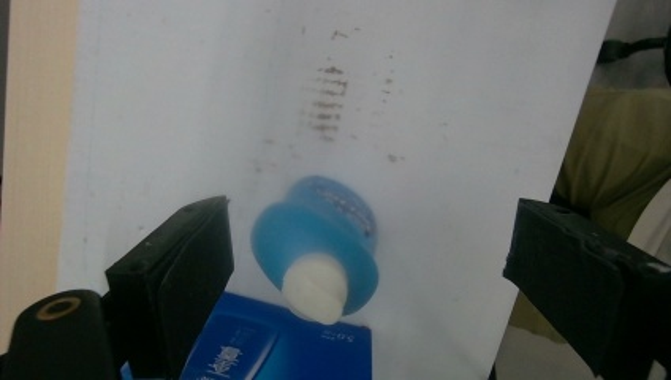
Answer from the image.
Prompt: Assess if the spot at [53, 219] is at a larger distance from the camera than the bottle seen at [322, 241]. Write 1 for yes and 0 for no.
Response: 1

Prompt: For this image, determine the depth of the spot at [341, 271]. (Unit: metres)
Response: Maybe 0.176 m.

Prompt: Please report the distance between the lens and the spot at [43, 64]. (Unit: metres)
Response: 0.359 m from the camera.

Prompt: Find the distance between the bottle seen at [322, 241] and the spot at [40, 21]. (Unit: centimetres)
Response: 39.3 cm

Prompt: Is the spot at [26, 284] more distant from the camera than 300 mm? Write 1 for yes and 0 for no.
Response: 1

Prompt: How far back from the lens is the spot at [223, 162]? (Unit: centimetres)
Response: Roughly 36.0 cm.

